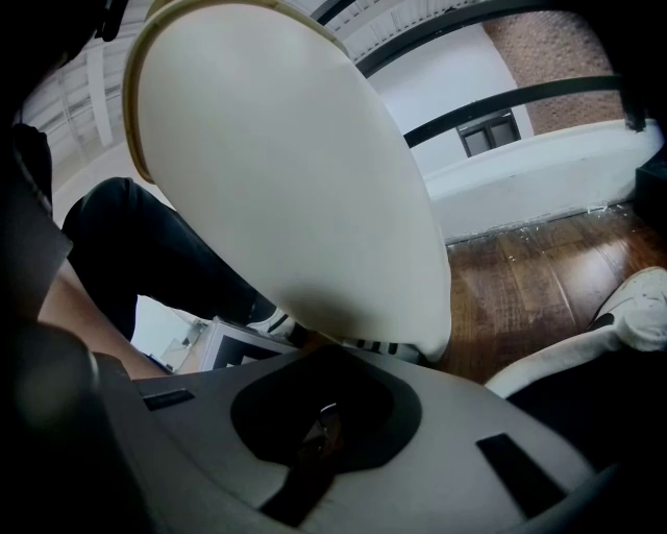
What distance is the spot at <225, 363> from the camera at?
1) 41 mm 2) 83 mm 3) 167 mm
2)

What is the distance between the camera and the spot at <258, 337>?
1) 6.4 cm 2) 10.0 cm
2)

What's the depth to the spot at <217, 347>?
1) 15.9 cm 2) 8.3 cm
2)

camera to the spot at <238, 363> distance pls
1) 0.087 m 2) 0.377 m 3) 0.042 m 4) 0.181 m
1)

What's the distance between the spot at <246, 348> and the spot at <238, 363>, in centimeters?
1.2 cm

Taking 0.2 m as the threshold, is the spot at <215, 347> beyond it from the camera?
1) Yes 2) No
2)

